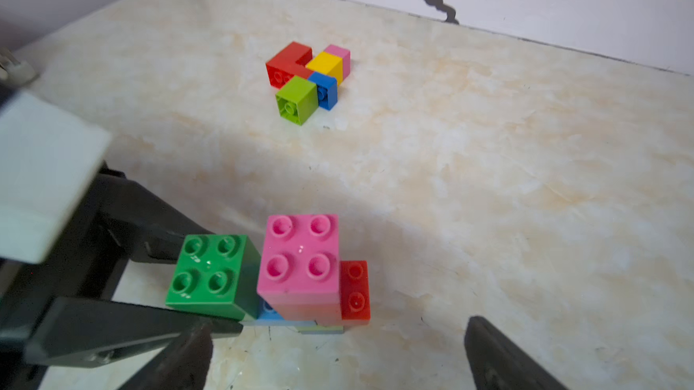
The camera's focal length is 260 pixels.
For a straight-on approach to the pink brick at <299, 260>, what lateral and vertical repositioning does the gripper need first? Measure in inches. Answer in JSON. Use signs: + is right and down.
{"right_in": -0.7, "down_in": -0.5}

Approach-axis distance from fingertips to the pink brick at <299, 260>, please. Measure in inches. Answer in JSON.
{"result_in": 0.9}

